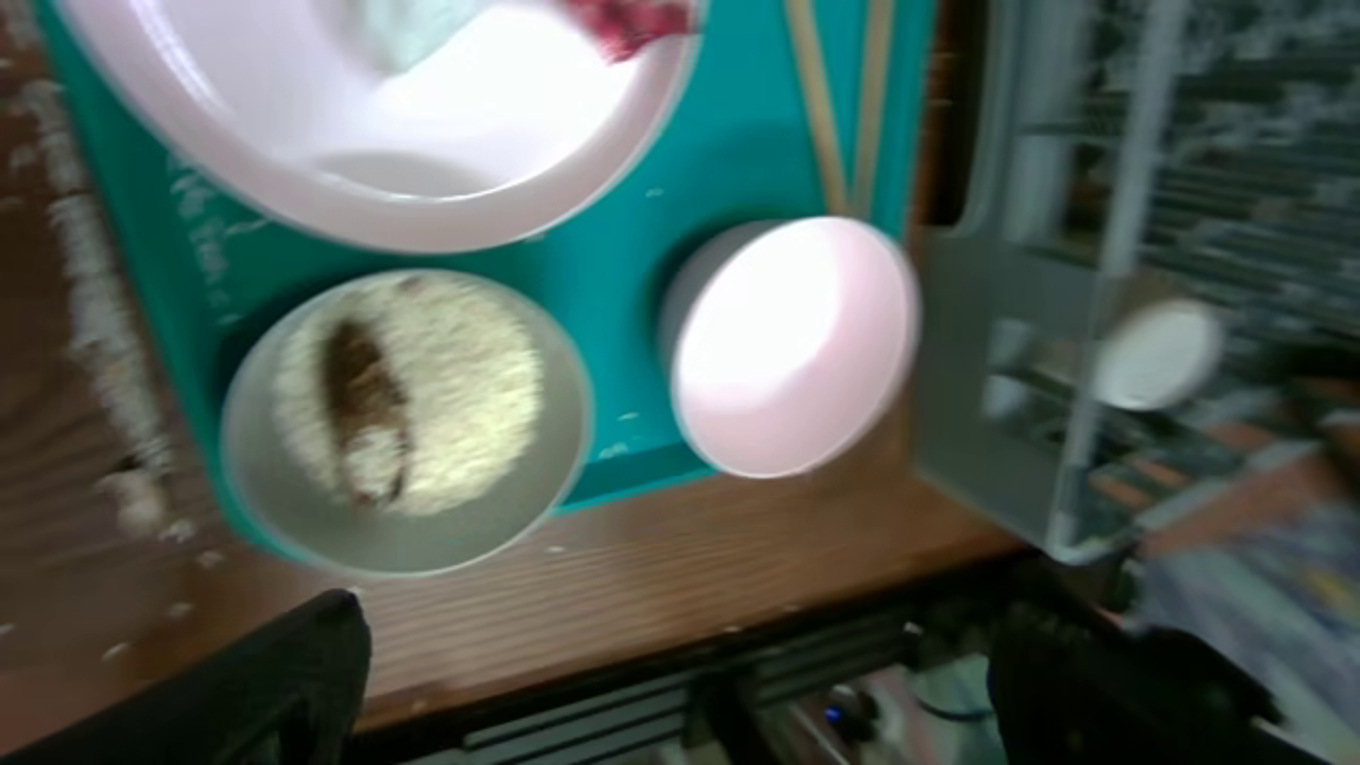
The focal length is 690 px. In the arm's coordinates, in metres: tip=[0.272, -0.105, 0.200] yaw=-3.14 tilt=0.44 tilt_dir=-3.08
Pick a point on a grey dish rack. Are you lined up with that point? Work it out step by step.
Grey dish rack: pixel (1159, 71)
Where the gripper would land: (457, 274)
Gap right in the picture ≈ 0.234 m
Gap up in the picture ≈ 0.073 m
Picture right, in the arm's axes = (cos(yaw), sin(yaw)) = (cos(-3.14), sin(-3.14)) = (-1.000, -0.002)
Picture up, in the arm's axes = (-sin(yaw), cos(yaw)) = (0.002, -1.000)
Move = gap right * picture right + gap up * picture up = 0.234 * (-1.000, -0.002) + 0.073 * (0.002, -1.000) = (-0.234, -0.073) m
New position = tip + move = (0.272, -0.105) + (-0.234, -0.073) = (0.038, -0.178) m
Length of the move = sqrt((-0.234)^2 + (-0.073)^2) = 0.245 m
Lined up (within 0.02 m)? 0.245 >= 0.02, so no
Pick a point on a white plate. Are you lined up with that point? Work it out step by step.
White plate: pixel (440, 158)
Where the gripper would land: (457, 274)
Gap right in the picture ≈ 0.000 m
Gap up in the picture ≈ 0.041 m
Picture right, in the arm's axes = (cos(yaw), sin(yaw)) = (cos(-3.14), sin(-3.14)) = (-1.000, -0.002)
Picture up, in the arm's axes = (-sin(yaw), cos(yaw)) = (0.002, -1.000)
Move = gap right * picture right + gap up * picture up = 0.000 * (-1.000, -0.002) + 0.041 * (0.002, -1.000) = (0.000, -0.041) m
New position = tip + move = (0.272, -0.105) + (0.000, -0.041) = (0.272, -0.146) m
Length of the move = sqrt(0.000^2 + (-0.041)^2) = 0.041 m
Lined up (within 0.02 m)? 0.041 >= 0.02, so no
